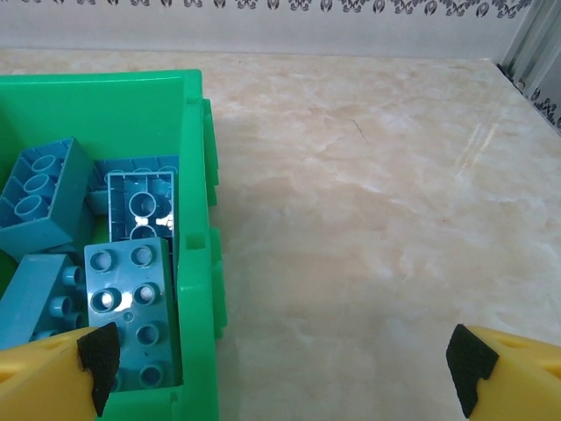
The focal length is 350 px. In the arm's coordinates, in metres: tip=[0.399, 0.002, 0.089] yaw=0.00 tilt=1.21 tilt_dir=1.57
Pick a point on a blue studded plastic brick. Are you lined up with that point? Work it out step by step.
Blue studded plastic brick: pixel (127, 272)
Going straight down, the gripper lands at: (279, 418)
Gap right in the image ≈ -0.065 m
Gap up in the image ≈ 0.044 m
Image right, in the arm's axes = (cos(yaw), sin(yaw)) = (cos(0.00), sin(0.00)) = (1.000, 0.000)
Image up, in the arm's axes = (-sin(yaw), cos(yaw)) = (0.000, 1.000)
Move = gap right * image right + gap up * image up = -0.065 * (1.000, 0.000) + 0.044 * (0.000, 1.000) = (-0.065, 0.044) m
Target = tip + move = (0.399, 0.002) + (-0.065, 0.044) = (0.334, 0.046) m
Length of the move = sqrt((-0.065)^2 + 0.044^2) = 0.078 m
Lined up (within 0.02 m)? 0.078 >= 0.02, so no
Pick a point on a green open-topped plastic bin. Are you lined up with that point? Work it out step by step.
Green open-topped plastic bin: pixel (151, 113)
Going straight down, the gripper lands at: (279, 418)
Gap right in the image ≈ -0.074 m
Gap up in the image ≈ 0.138 m
Image right, in the arm's axes = (cos(yaw), sin(yaw)) = (cos(0.00), sin(0.00)) = (1.000, 0.000)
Image up, in the arm's axes = (-sin(yaw), cos(yaw)) = (0.000, 1.000)
Move = gap right * image right + gap up * image up = -0.074 * (1.000, 0.000) + 0.138 * (0.000, 1.000) = (-0.074, 0.138) m
Target = tip + move = (0.399, 0.002) + (-0.074, 0.138) = (0.325, 0.140) m
Length of the move = sqrt((-0.074)^2 + 0.138^2) = 0.157 m
Lined up (within 0.02 m)? 0.157 >= 0.02, so no
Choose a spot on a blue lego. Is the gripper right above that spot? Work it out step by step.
Blue lego: pixel (41, 199)
Going straight down, the gripper lands at: (279, 418)
Gap right in the image ≈ -0.117 m
Gap up in the image ≈ 0.082 m
Image right, in the arm's axes = (cos(yaw), sin(yaw)) = (cos(0.00), sin(0.00)) = (1.000, 0.000)
Image up, in the arm's axes = (-sin(yaw), cos(yaw)) = (0.000, 1.000)
Move = gap right * image right + gap up * image up = -0.117 * (1.000, 0.000) + 0.082 * (0.000, 1.000) = (-0.117, 0.082) m
Target = tip + move = (0.399, 0.002) + (-0.117, 0.082) = (0.282, 0.084) m
Length of the move = sqrt((-0.117)^2 + 0.082^2) = 0.143 m
Lined up (within 0.02 m)? 0.143 >= 0.02, so no
